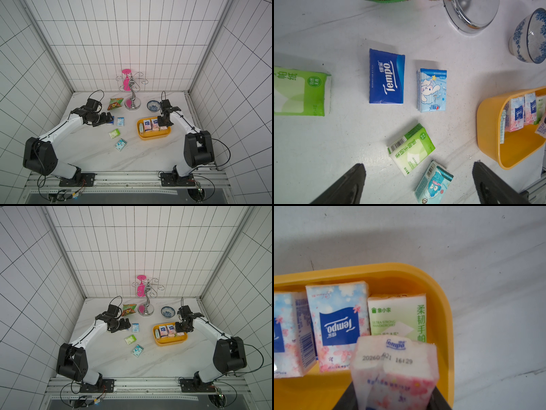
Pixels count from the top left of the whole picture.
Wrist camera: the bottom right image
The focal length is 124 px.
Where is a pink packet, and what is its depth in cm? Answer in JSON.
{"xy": [395, 369], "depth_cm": 6.5}
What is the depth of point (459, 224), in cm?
14.8
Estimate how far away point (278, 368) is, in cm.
11.2
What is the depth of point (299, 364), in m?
0.114
